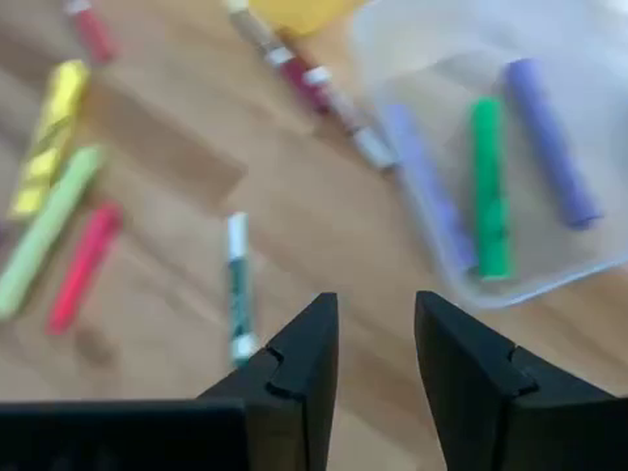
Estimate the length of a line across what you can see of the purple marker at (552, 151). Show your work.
True size ≈ 12.0 cm
Edge pixels: (513, 62), (587, 228)
Size in the image = √((587 - 513)² + (228 - 62)²) = 182 px
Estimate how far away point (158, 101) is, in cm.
31.2
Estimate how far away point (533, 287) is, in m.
0.258
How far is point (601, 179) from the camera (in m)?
0.275
